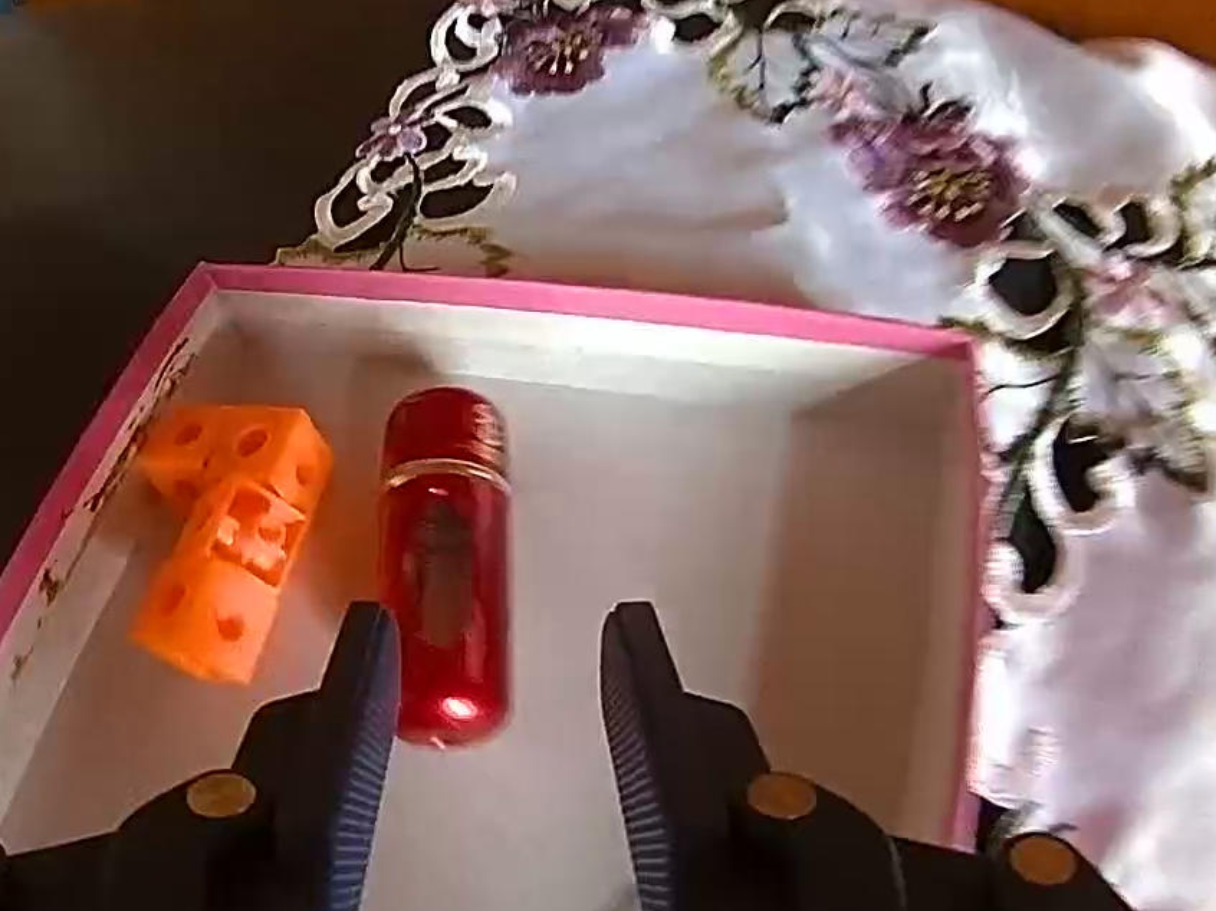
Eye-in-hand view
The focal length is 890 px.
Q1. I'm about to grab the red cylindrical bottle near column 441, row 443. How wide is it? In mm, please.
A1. 23 mm.

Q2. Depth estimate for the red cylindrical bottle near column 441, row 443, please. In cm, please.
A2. 17.3 cm.

